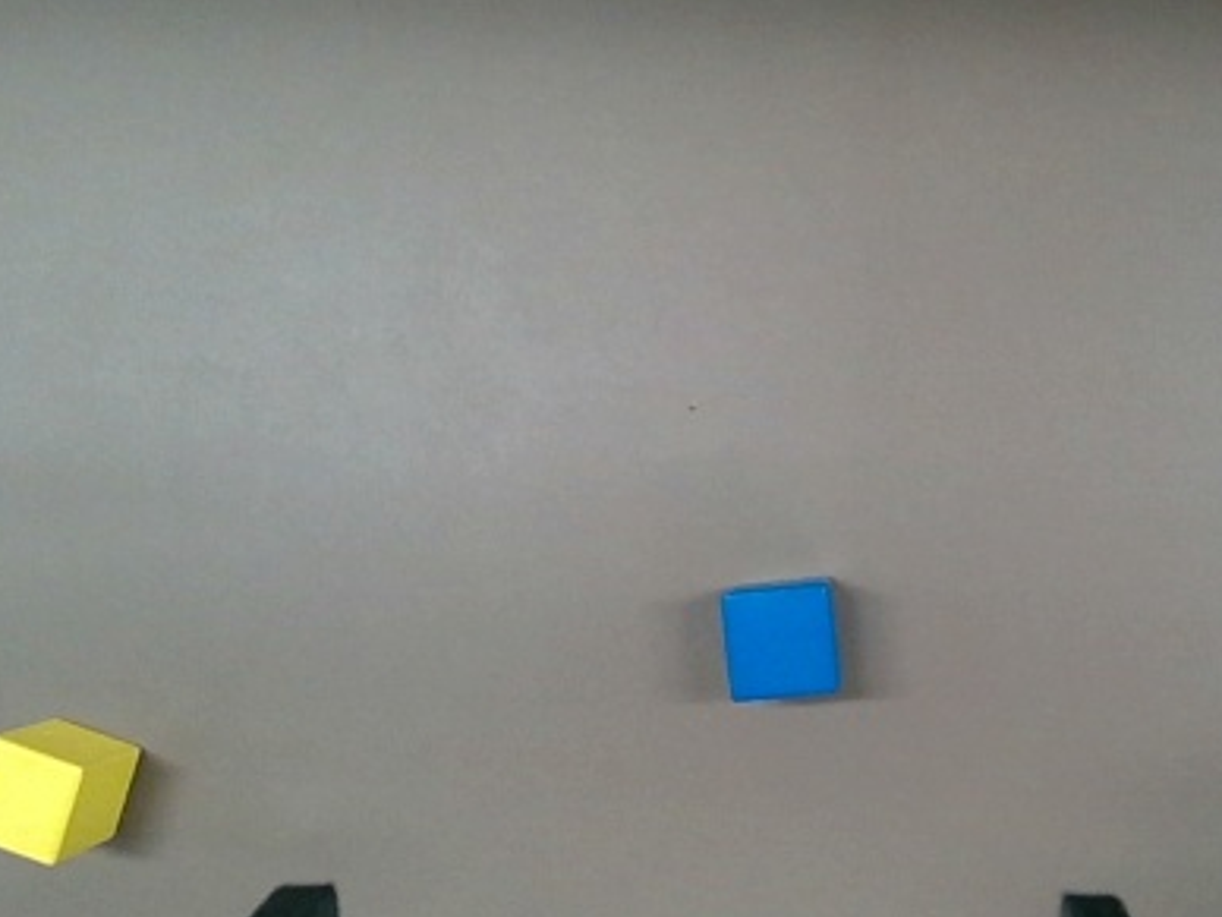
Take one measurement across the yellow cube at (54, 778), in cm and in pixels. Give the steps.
Actual span: about 6.9 cm
Endpoints: (29, 856), (74, 721)
Span in pixels = sqrt((74 - 29)^2 + (856 - 721)^2) = 142 px
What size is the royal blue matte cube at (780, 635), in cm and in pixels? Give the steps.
Actual span: about 5.1 cm
Endpoints: (777, 585), (786, 698)
Span in pixels = sqrt((786 - 777)^2 + (698 - 585)^2) = 113 px
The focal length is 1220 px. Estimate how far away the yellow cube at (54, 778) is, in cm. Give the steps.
Depth = focal length * actual span / span in pixels = 1220 * 6.9 / 142 = 59.3 cm
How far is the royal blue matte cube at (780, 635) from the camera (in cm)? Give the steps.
Depth = focal length * actual span / span in pixels = 1220 * 5.1 / 113 = 55.1 cm
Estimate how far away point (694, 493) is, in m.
0.602
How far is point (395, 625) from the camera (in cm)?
61.3
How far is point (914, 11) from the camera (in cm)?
59.6
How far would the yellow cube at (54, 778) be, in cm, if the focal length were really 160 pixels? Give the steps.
Depth = focal length * actual span / span in pixels = 160 * 6.9 / 142 = 7.8 cm
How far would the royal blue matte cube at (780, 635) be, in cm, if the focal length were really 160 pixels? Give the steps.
Depth = focal length * actual span / span in pixels = 160 * 5.1 / 113 = 7.2 cm
